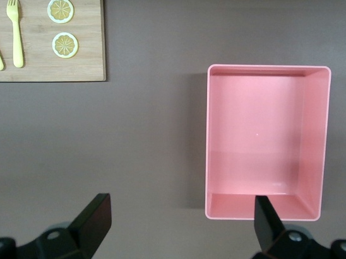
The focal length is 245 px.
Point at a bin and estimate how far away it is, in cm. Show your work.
Position in the image: (314, 143)
Opposite edges: (206, 141), (325, 143)
Apparent size = sqrt((325 - 206)^2 + (143 - 141)^2) = 119 px
Real size: about 25.8 cm
Distance from the camera = focal length * real size / apparent size = 245 * 25.8 / 119 = 53.1 cm
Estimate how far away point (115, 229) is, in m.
0.624
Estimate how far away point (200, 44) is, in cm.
57.0
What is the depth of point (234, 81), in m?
0.576
